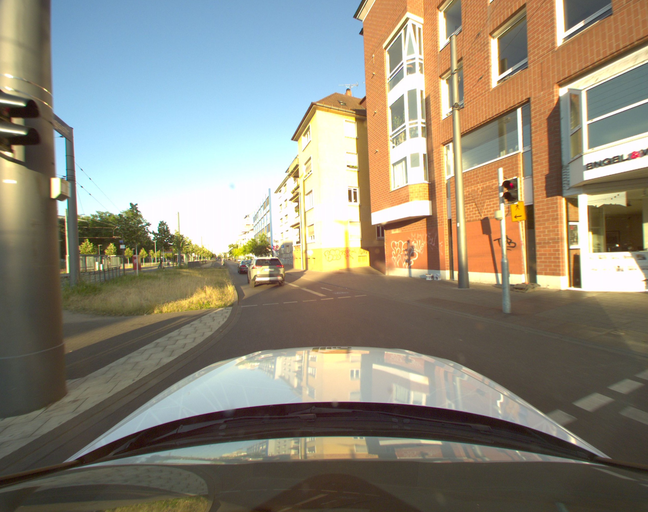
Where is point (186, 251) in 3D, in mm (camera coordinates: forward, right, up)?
(47575, -27814, 678)

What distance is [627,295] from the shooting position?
6.31m

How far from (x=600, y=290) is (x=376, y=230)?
1796 centimetres

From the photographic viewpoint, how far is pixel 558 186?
776 centimetres

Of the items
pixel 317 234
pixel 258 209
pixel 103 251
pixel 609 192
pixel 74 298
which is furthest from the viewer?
pixel 258 209

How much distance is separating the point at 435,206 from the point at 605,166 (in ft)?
19.1

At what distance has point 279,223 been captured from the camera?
4968 cm

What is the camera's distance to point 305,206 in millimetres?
26132

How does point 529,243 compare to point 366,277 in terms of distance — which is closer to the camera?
point 529,243

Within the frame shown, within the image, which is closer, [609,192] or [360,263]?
[609,192]

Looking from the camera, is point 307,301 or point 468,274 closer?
point 307,301

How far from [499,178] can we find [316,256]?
61.1 feet

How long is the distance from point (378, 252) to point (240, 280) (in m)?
13.6

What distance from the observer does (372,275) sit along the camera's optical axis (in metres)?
16.0

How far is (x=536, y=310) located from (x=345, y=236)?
1793 cm

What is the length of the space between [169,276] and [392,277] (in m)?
20.4

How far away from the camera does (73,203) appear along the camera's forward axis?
12.2 metres

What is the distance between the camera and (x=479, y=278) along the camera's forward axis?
1026 centimetres

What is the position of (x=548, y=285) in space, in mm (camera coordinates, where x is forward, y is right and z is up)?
(8080, 7335, -1002)

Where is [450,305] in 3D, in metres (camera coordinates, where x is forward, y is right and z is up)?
(6.88, 3.47, -1.42)

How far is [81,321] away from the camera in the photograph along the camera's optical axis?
623 cm

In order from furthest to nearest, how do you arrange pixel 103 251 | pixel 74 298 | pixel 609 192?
pixel 103 251 → pixel 74 298 → pixel 609 192

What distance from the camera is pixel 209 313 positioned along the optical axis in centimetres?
663
